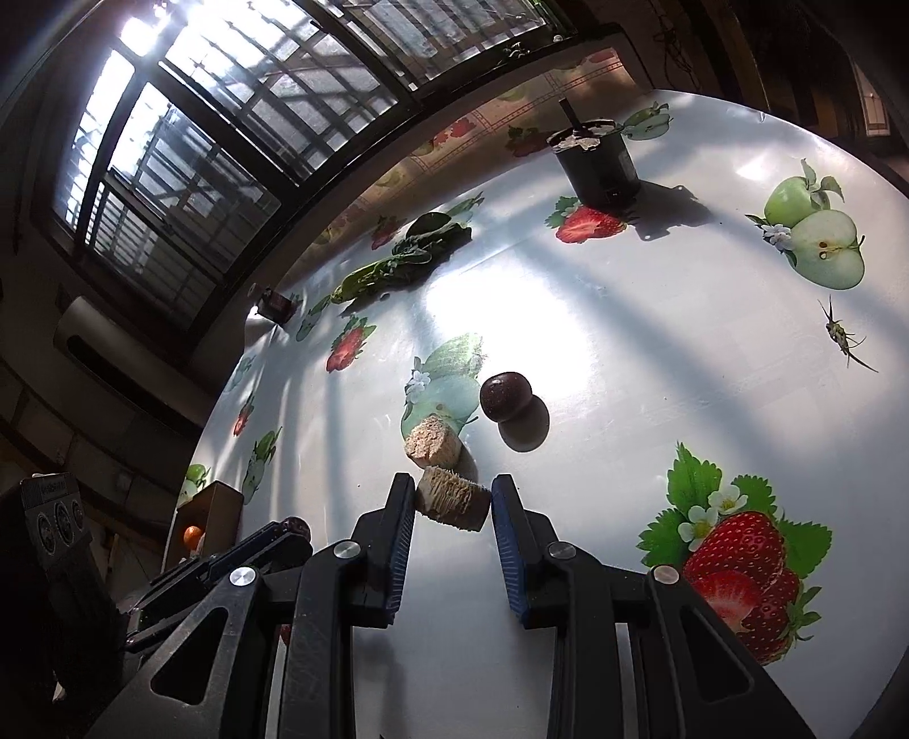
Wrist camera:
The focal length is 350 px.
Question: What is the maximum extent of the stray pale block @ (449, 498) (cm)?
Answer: 2.7

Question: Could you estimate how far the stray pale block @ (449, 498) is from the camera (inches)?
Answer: 4.6

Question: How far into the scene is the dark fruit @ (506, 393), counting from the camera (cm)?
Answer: 17.0

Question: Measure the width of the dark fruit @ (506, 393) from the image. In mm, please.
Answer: 27

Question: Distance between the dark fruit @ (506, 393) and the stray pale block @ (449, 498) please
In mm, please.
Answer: 69

